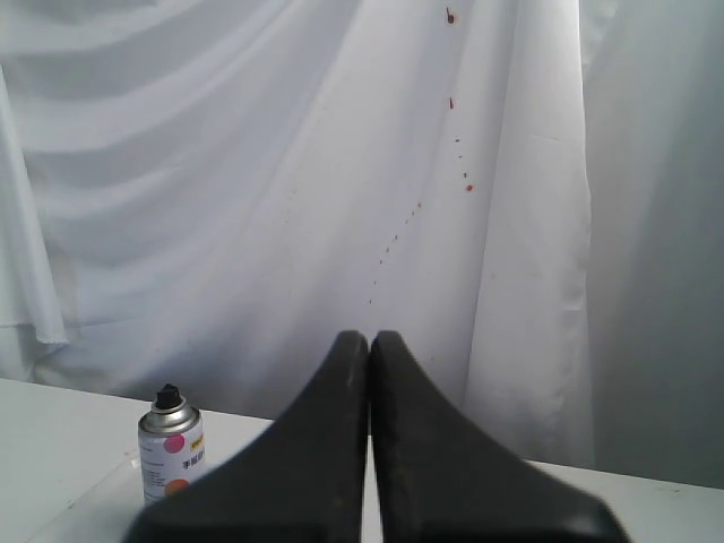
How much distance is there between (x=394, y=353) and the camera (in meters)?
0.104

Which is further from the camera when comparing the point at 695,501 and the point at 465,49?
the point at 465,49

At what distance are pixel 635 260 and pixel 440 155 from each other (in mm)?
298

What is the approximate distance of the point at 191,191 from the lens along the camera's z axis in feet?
2.866

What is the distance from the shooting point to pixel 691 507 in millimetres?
600

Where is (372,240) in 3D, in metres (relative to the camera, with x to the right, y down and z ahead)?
(0.017, -0.011, 0.811)

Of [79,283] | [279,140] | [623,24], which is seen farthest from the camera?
[79,283]

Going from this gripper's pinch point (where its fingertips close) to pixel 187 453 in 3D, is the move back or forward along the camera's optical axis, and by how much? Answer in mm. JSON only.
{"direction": "forward", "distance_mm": 398}

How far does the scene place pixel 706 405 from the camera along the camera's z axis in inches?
29.92

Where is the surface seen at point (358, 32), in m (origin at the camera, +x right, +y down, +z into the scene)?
(-0.004, -0.284, 0.740)

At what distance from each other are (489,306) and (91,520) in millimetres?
533

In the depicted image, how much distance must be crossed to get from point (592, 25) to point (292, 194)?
0.457 meters

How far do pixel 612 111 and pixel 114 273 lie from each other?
81.1 centimetres

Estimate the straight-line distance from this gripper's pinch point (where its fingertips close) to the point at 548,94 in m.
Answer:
0.657

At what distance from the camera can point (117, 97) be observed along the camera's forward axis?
0.865 metres

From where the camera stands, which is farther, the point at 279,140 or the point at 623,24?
the point at 279,140

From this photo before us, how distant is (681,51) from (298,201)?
0.536m

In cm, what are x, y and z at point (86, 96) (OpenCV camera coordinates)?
(-42.7, -23.5, 87.6)

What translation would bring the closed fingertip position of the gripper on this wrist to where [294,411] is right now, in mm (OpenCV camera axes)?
(-11, -10, -38)

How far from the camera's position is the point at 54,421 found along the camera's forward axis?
767 mm

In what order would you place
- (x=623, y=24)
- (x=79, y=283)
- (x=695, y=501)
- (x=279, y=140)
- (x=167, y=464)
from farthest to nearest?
(x=79, y=283)
(x=279, y=140)
(x=623, y=24)
(x=695, y=501)
(x=167, y=464)

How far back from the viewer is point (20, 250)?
0.955m

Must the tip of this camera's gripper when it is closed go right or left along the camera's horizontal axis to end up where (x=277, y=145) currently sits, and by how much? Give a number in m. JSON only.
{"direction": "left", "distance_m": 0.124}

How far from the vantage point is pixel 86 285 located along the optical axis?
98.0 cm

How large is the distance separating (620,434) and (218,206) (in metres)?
0.675

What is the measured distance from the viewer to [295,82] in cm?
78.8

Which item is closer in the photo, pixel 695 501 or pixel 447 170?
pixel 695 501
